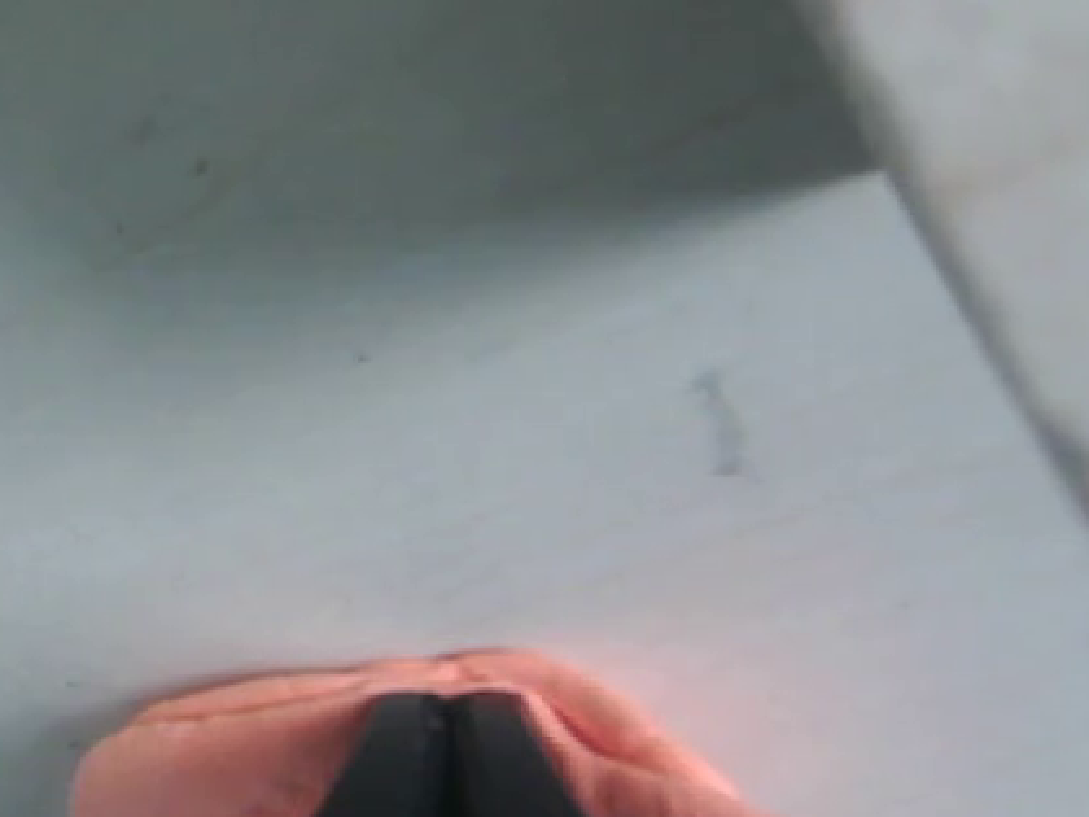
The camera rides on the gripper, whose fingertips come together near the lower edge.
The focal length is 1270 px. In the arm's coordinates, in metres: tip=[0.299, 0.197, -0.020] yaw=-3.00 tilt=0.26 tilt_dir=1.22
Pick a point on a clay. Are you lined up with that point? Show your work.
Clay: at (193, 807)
Going straight down, the gripper lands at: (451, 795)
Gap right in the picture ≈ -0.021 m
Gap up in the picture ≈ 0.006 m
Picture right, in the arm's axes = (cos(yaw), sin(yaw)) = (cos(-3.00), sin(-3.00)) = (-0.990, -0.141)
Picture up, in the arm's axes = (-sin(yaw), cos(yaw)) = (0.141, -0.990)
Move = gap right × picture right + gap up × picture up = -0.021 × (-0.990, -0.141) + 0.006 × (0.141, -0.990) = (0.022, -0.003) m
New position = tip + move = (0.299, 0.197) + (0.022, -0.003) = (0.321, 0.194) m
Distance to move = √(0.022² + (-0.003)²) = 0.022 m
Lined up (within 0.02 m)? 0.022 ≥ 0.02, so no
